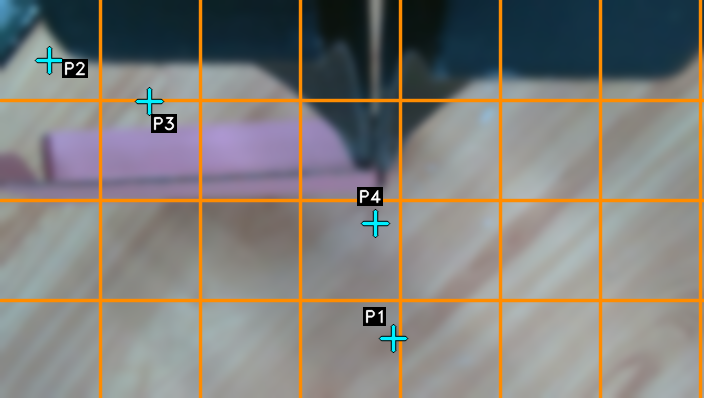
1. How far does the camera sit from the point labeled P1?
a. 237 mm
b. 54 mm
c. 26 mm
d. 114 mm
a. 237 mm
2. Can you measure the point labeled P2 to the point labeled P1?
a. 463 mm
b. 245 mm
b. 245 mm
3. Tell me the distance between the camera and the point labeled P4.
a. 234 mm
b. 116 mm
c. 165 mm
a. 234 mm
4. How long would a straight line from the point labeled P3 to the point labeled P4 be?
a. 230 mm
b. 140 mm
b. 140 mm
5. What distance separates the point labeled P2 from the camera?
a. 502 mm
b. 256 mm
b. 256 mm
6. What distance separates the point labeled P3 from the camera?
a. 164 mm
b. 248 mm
b. 248 mm
